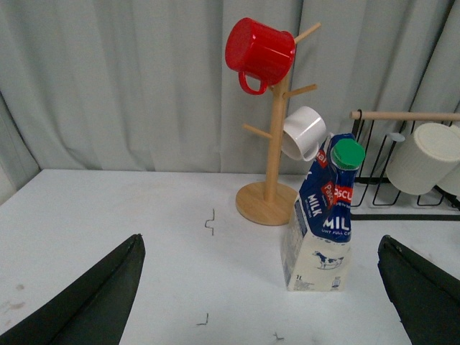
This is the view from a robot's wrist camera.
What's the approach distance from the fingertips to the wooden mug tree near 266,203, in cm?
35.3 centimetres forward.

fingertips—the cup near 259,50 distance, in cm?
Approximately 30.6 centimetres.

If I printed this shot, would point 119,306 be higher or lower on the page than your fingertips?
Point 119,306 is lower in the shot.

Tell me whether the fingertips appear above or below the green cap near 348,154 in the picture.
In the picture, the fingertips are below the green cap near 348,154.

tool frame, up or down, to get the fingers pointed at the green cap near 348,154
To aim directly at the green cap near 348,154, the end effector must shift, in its own frame, down.

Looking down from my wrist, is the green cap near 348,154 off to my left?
no

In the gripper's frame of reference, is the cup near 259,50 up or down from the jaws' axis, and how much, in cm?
The up/down move of the end effector in its own frame that lines it up with the cup near 259,50 is 2.8 centimetres up.

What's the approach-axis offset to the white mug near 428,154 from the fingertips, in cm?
The white mug near 428,154 is 29.3 centimetres ahead.

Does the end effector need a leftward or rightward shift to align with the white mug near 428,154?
Right, as far as I can tell.

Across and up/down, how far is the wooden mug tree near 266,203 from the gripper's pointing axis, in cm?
It's 5.8 centimetres right and 23.4 centimetres down in the gripper's frame.

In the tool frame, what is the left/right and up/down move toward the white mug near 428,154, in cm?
The sideways and vertical offset from the gripper's axis to the white mug near 428,154 is 27.8 centimetres right and 10.8 centimetres down.

